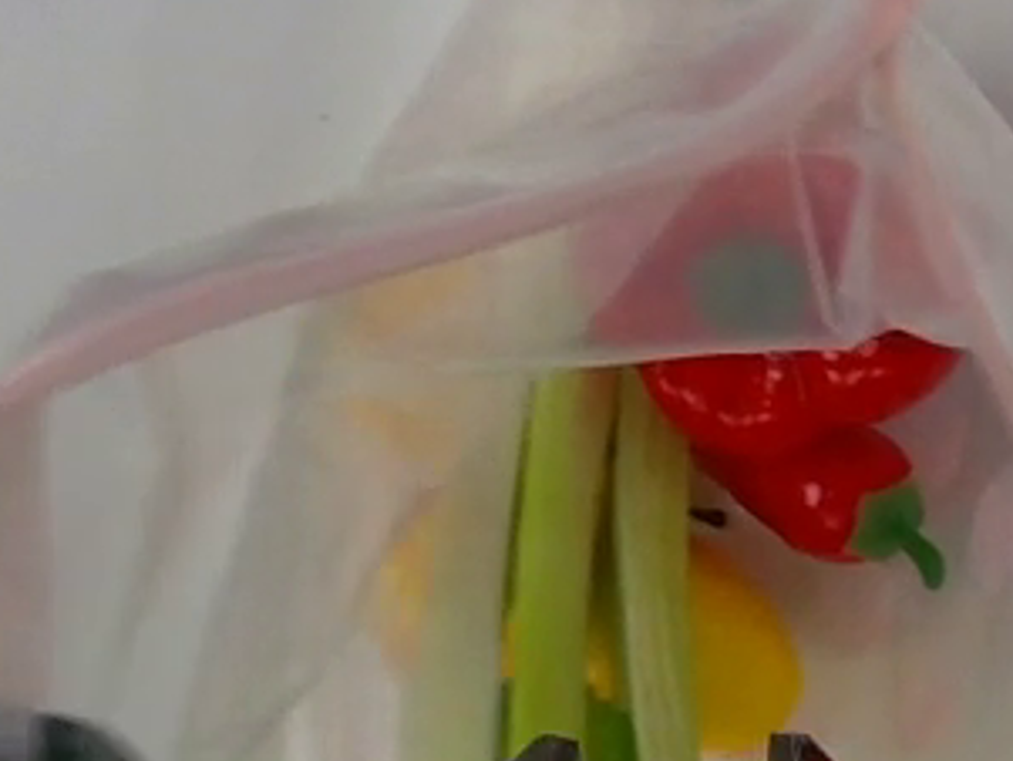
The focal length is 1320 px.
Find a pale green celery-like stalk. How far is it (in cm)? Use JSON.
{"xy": [647, 442], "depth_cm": 27.7}
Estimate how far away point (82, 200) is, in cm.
47.7
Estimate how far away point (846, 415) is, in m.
0.272
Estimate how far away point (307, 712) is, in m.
0.406
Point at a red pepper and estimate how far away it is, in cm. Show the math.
Position in the image: (832, 500)
Edges: (702, 455), (923, 513)
Span in the image = √((923 − 702)² + (513 − 455)²) = 228 px
Real span ≈ 5.1 cm
Depth = focal length × real span ÷ span in the image = 1320 × 5.1 ÷ 228 = 29.5 cm
